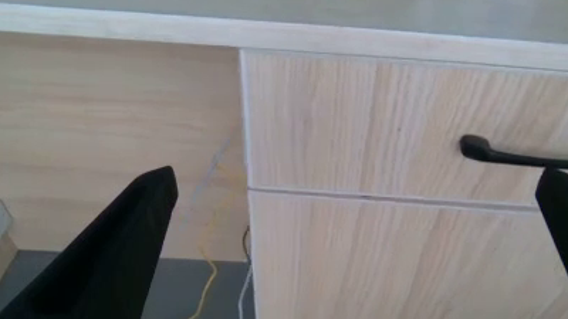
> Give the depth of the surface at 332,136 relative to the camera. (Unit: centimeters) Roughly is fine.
32
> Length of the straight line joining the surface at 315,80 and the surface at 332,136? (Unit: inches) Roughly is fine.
2
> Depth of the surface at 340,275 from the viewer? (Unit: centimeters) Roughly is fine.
44
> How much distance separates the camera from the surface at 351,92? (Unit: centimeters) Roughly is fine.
30
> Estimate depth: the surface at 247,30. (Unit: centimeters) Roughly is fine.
28
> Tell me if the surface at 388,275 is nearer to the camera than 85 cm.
Yes.
